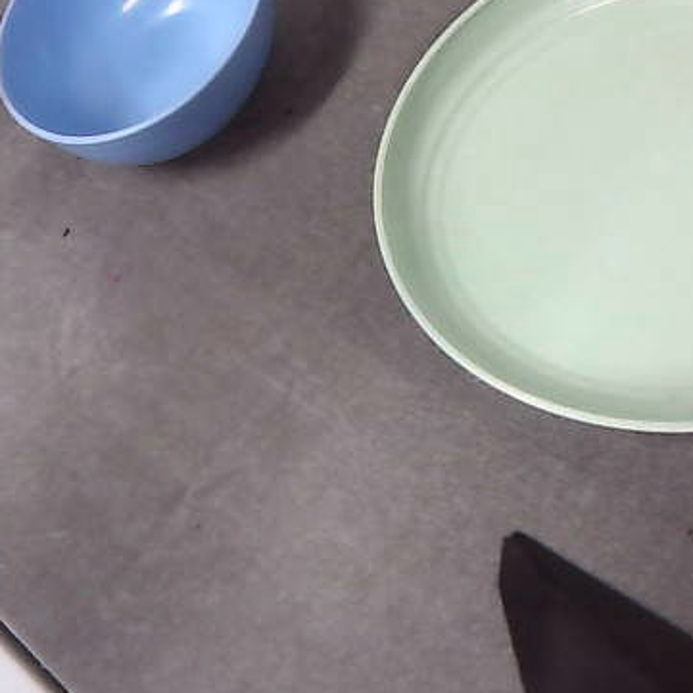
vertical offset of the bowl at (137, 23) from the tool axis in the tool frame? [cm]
7.0 up
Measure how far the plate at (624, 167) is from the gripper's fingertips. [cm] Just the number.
27.1
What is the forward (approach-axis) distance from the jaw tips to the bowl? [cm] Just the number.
37.7
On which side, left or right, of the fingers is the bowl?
left
